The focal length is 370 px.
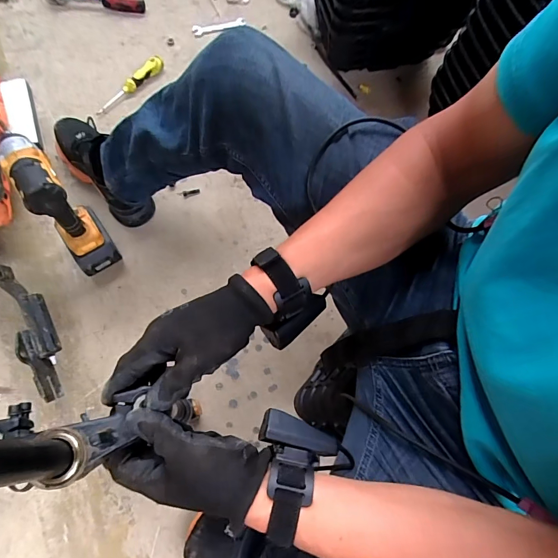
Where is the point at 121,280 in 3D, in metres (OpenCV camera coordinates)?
(-0.327, 0.007, 0.734)

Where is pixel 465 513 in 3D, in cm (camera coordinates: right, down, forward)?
(13.3, 17.0, 25.3)

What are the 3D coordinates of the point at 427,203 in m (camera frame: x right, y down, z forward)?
(0.128, -0.063, 0.342)

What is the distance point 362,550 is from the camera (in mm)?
240

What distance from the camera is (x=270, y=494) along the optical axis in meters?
0.267

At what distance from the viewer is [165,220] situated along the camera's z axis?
792 millimetres

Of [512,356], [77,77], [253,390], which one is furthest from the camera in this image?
[77,77]

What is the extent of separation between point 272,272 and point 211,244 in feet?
1.587

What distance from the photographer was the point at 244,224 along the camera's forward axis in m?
0.802

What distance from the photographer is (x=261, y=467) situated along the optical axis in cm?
28.2

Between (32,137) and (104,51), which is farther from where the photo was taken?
(104,51)

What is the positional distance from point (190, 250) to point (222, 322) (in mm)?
493

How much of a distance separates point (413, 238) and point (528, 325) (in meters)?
0.144

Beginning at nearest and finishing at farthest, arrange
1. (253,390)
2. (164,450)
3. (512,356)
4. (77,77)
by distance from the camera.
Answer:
(512,356) < (164,450) < (253,390) < (77,77)

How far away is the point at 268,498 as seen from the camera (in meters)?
0.264

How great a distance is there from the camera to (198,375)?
30.6 centimetres

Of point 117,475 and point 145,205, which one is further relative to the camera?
point 145,205

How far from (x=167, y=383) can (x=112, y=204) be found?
0.554 metres

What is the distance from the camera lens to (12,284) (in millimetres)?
588

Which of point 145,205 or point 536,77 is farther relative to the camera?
point 145,205

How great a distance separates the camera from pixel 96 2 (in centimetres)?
101.1

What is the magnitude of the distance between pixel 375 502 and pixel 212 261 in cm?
58.2

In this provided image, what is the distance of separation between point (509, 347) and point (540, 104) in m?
0.150
